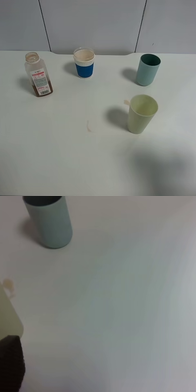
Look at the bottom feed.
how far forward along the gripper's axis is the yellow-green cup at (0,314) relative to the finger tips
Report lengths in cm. 16.2 centimeters along the approach axis.
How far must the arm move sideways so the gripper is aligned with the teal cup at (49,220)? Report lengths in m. Close to 0.119 meters left.
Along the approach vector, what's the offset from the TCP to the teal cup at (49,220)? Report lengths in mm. 325 millimeters ahead.
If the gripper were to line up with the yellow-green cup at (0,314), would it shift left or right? left
